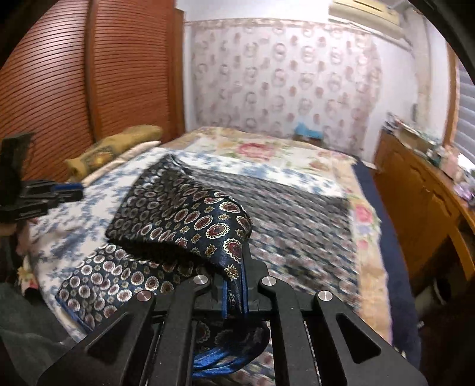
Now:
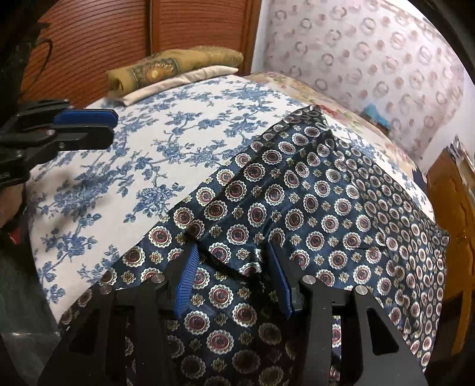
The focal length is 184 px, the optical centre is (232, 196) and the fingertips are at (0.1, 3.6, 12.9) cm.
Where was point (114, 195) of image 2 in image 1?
[89, 241]
